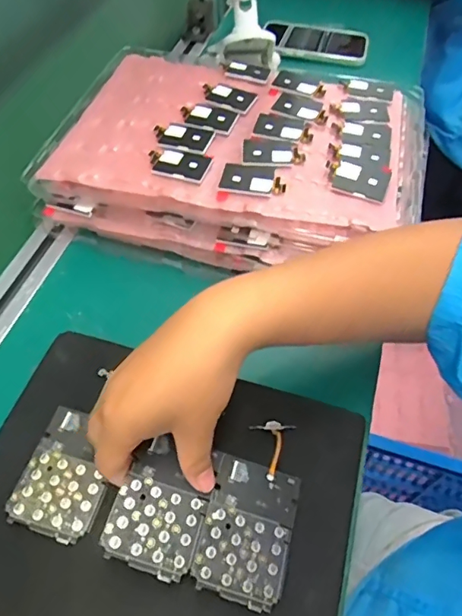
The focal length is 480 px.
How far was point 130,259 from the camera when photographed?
442 millimetres

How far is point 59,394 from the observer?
0.36 metres

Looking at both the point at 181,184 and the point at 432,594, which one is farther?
the point at 181,184

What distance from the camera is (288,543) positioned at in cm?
30.3

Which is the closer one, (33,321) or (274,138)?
(33,321)

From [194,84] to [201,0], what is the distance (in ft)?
0.81

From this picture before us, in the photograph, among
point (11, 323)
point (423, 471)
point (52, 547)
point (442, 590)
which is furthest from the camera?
point (423, 471)

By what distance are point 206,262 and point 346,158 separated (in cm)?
16.2

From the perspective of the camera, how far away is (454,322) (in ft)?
0.96

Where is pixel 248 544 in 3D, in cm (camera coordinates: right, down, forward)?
(1.1, 14.5, 29.5)

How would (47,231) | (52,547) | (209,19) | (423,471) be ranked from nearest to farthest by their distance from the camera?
(52,547), (47,231), (209,19), (423,471)

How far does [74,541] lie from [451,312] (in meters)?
0.27

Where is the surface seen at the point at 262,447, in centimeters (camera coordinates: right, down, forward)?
(2.2, 9.6, 33.2)

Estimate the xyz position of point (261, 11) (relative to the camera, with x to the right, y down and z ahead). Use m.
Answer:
(0.059, -0.566, 0.922)

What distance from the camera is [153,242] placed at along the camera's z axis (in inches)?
17.38

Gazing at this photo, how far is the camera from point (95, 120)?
48.5 centimetres

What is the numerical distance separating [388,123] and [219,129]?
0.550 ft

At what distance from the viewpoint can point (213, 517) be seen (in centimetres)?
29.9

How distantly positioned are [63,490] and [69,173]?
27.2 cm

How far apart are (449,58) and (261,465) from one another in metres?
0.79

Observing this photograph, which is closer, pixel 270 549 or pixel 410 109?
pixel 270 549

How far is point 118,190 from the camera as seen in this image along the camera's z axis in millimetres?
427

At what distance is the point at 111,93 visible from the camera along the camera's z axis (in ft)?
1.67
